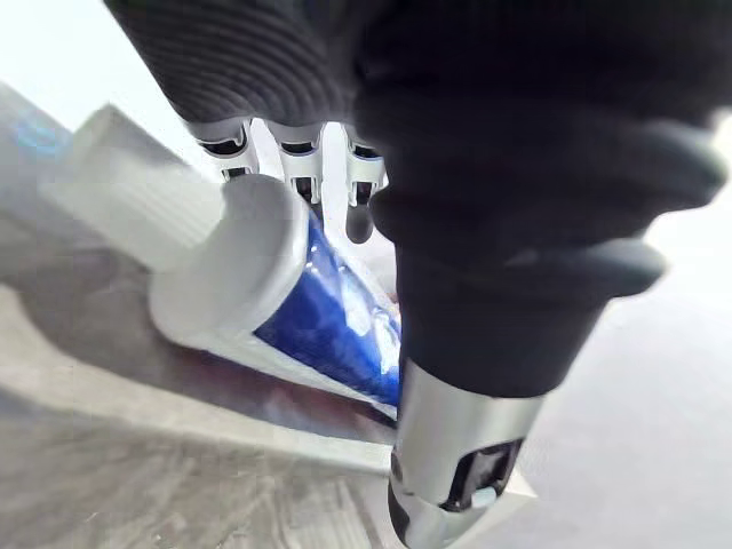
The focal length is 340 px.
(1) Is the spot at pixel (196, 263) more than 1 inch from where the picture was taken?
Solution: yes
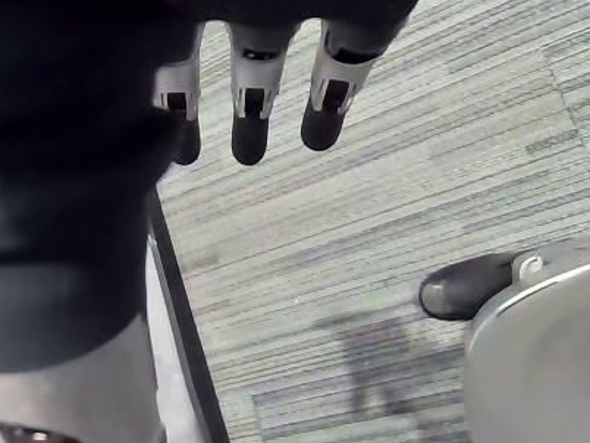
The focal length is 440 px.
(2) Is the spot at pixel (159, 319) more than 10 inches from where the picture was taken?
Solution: yes
